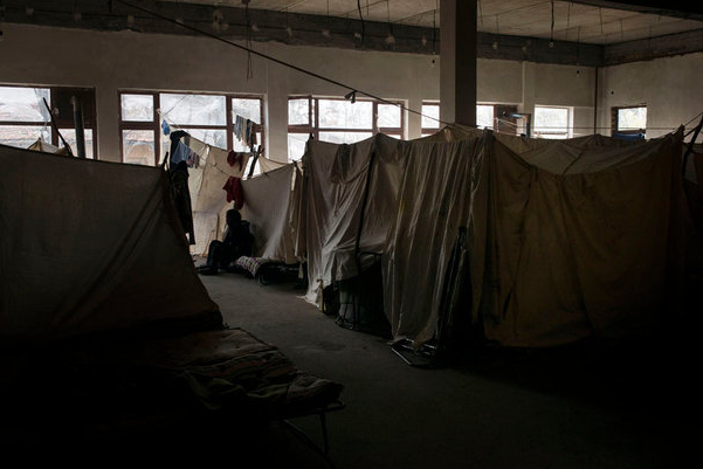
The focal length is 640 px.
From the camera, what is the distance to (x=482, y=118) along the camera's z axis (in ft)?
43.2

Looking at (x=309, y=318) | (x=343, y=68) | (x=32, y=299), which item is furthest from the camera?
(x=343, y=68)

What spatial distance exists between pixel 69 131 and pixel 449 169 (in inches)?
278

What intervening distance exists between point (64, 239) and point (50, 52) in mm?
6568

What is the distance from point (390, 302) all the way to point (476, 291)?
2.96ft

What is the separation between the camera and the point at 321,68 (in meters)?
11.2

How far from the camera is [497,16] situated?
37.2 ft

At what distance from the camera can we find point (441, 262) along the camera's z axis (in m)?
4.87

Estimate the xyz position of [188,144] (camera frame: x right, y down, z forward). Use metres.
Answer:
(-2.41, -1.33, 9.51)

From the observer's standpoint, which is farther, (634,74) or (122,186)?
(634,74)

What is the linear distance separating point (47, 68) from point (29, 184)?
640cm

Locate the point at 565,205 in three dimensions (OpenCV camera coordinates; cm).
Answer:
(168, -23, 508)

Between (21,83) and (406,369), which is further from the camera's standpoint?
(21,83)

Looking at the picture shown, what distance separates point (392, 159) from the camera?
231 inches

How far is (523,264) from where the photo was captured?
4913mm

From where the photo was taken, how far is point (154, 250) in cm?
432

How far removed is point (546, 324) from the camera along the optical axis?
4966 mm

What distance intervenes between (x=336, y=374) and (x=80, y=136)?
4873 mm

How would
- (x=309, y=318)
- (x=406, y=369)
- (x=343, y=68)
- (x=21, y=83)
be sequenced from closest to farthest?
(x=406, y=369)
(x=309, y=318)
(x=21, y=83)
(x=343, y=68)

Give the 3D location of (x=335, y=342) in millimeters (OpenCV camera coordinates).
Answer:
(-136, 894, 5354)

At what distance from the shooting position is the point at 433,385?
14.1 ft

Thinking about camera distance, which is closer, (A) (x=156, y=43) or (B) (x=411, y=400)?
(B) (x=411, y=400)

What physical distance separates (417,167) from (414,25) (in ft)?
23.9
